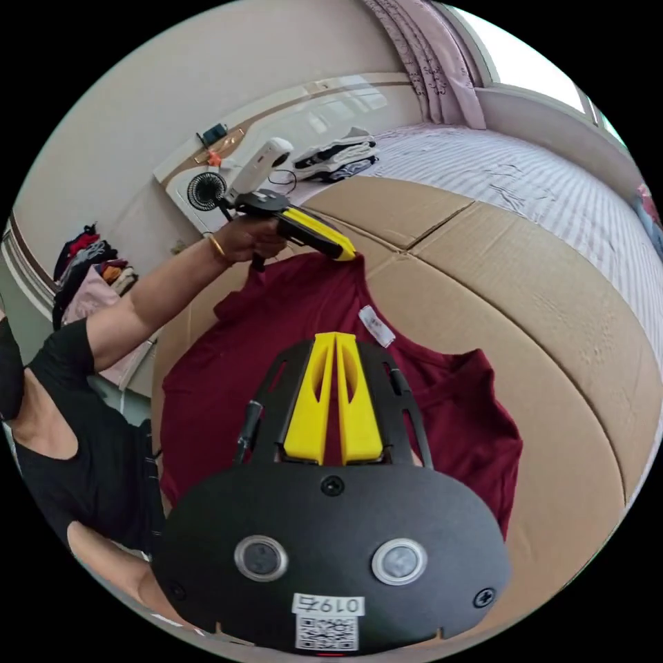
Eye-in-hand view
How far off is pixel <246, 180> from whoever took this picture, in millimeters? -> 193 millimeters.
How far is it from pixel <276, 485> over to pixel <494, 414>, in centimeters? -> About 17.2 centimeters apart.
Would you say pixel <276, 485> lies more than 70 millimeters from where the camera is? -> nope
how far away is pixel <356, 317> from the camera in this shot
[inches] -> Depth: 9.2 inches.
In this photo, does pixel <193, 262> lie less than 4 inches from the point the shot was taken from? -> nope
